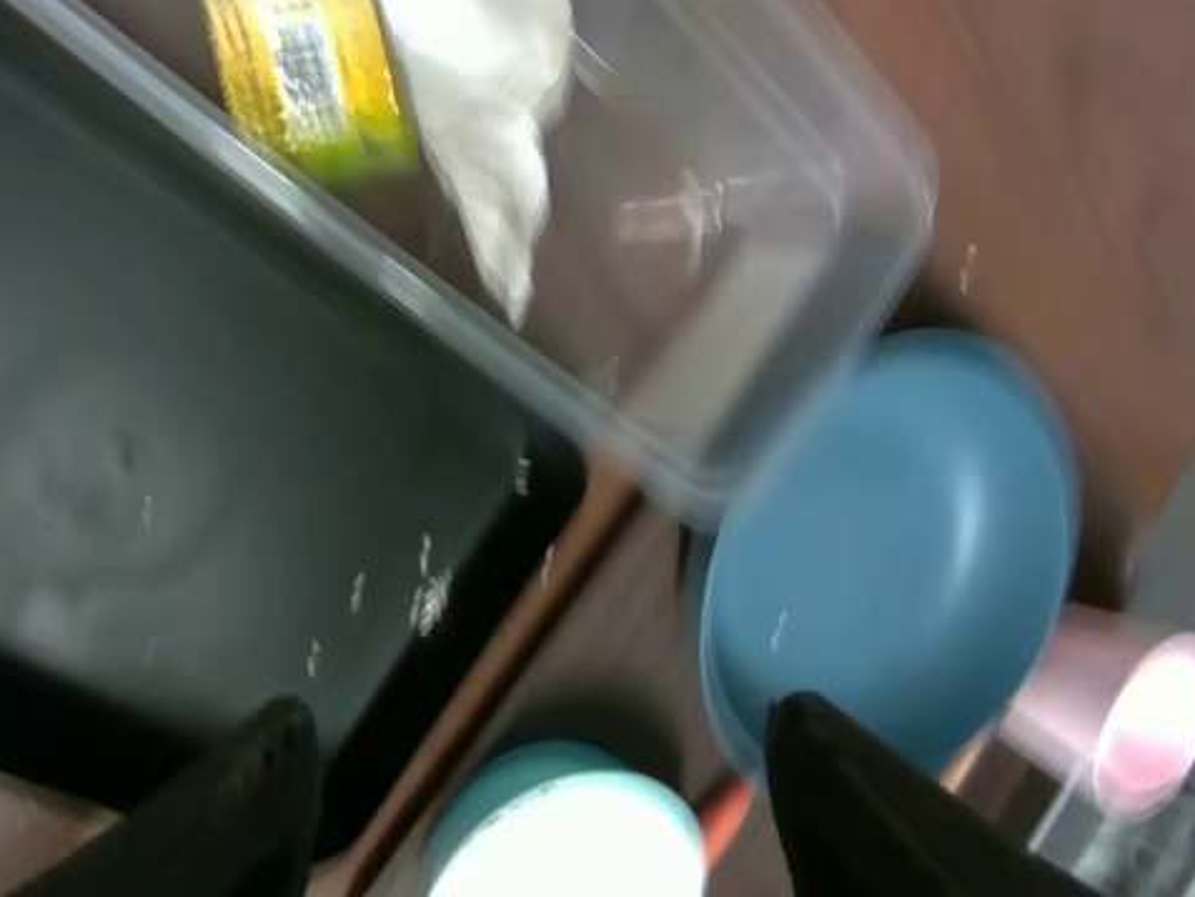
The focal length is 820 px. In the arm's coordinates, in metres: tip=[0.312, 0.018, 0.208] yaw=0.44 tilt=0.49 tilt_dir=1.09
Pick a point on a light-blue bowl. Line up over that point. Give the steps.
Light-blue bowl: at (893, 559)
Going straight down, the gripper lands at: (305, 447)
Offset right in the image ~ 0.278 m
Offset up in the image ~ -0.070 m
Image right, in the arm's axes = (cos(yaw), sin(yaw)) = (cos(0.44), sin(0.44)) = (0.905, 0.426)
Image up, in the arm's axes = (-sin(yaw), cos(yaw)) = (-0.426, 0.905)
Move = offset right * image right + offset up * image up = 0.278 * (0.905, 0.426) + (-0.070) * (-0.426, 0.905) = (0.281, 0.055) m
Target = tip + move = (0.312, 0.018) + (0.281, 0.055) = (0.593, 0.073) m
Distance to move = sqrt(0.281**2 + 0.055**2) = 0.286 m
Lined up before moving (within 0.02 m)? 0.286 >= 0.02, so no
